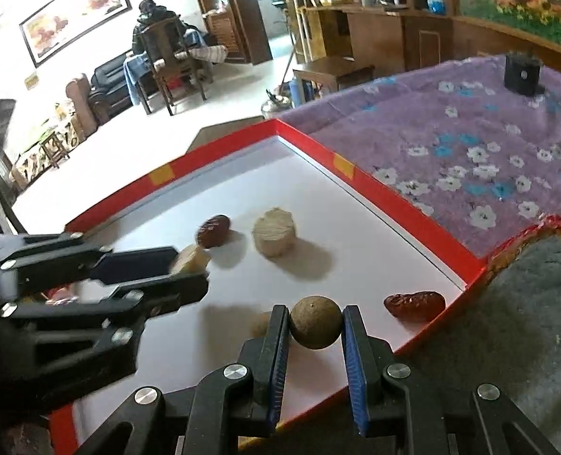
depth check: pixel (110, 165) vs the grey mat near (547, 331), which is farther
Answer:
pixel (110, 165)
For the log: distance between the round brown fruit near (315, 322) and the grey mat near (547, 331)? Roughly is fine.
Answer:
0.14 metres
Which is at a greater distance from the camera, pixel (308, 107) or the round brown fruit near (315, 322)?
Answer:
pixel (308, 107)
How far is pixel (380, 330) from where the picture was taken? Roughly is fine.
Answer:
0.14 metres
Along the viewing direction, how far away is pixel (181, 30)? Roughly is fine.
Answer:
2.35 metres
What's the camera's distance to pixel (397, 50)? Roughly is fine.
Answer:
1.17 metres
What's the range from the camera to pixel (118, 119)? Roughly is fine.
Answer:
3.36 metres
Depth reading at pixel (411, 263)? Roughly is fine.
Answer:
0.17 metres
